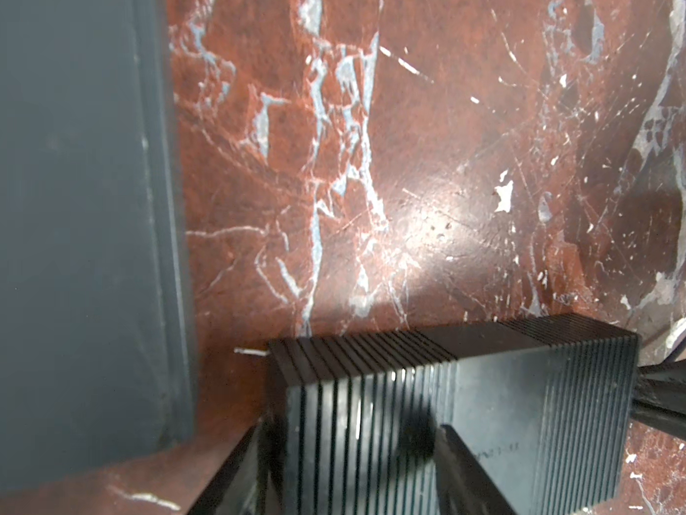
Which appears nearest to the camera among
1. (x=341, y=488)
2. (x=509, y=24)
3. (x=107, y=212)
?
(x=107, y=212)

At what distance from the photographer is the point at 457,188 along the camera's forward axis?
4.73 inches

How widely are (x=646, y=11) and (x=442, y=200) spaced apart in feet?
0.440

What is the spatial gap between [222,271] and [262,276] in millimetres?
11

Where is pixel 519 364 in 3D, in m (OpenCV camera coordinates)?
(0.056, 0.031, 0.104)

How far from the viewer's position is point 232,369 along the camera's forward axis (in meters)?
0.100

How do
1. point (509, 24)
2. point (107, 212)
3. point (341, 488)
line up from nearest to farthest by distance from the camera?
1. point (107, 212)
2. point (341, 488)
3. point (509, 24)

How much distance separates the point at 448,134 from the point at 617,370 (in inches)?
4.14

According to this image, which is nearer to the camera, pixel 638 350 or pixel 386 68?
pixel 386 68

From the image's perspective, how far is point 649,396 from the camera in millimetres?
143

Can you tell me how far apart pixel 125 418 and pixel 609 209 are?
19.5 centimetres

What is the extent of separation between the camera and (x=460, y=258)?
0.409 ft

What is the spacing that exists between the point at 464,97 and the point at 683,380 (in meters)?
0.162

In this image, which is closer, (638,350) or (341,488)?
(341,488)

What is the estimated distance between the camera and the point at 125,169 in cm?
6.2

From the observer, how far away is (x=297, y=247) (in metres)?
0.102

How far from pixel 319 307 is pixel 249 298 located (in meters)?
0.022

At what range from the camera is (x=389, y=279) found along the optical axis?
11.5 centimetres

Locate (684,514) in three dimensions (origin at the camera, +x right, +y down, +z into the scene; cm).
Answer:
(23.5, 16.4, 22.2)

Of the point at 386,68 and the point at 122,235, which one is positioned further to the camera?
the point at 386,68

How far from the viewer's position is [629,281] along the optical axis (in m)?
0.166

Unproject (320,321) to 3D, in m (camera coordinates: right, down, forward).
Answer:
(-0.007, 0.019, 0.108)

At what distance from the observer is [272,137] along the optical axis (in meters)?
0.095
